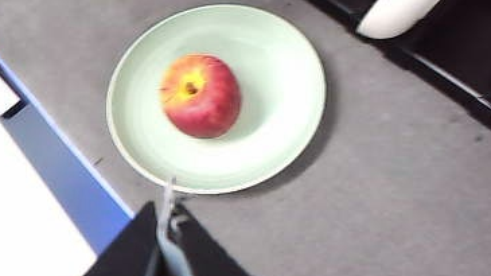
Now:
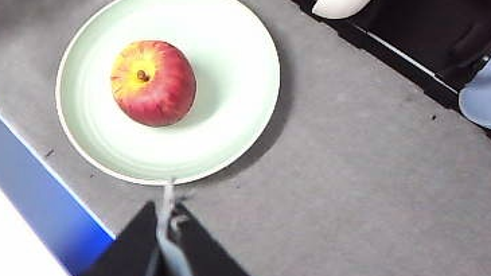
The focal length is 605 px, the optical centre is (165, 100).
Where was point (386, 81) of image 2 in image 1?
[431, 102]
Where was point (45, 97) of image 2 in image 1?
[96, 108]
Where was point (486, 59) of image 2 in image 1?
out of view
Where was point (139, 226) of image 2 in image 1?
on the gripper
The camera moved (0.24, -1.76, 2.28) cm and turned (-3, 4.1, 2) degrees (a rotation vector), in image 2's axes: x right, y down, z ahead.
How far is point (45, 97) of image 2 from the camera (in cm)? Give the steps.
Match in image 1: (96, 108)
Lens distortion: small
Without the rotation = (96, 108) rotated by (3, -4.1, -2) degrees = (51, 79)
Disparity in y = 79 - 97 = -18 px
Pixels from centre = 79 - 100 = -21 px
Depth = (focal length * move down - pixels from centre * move ahead) / disparity = (605 * (-1.76) - (-21) * 2.28) / (-18) = (-1064.8 - (-47.88)) / (-18) = -1016.92 / (-18) = 56.5 cm
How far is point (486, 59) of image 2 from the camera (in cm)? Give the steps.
Match in image 1: out of view, so can't triangulate
Depth: about 48.1 cm
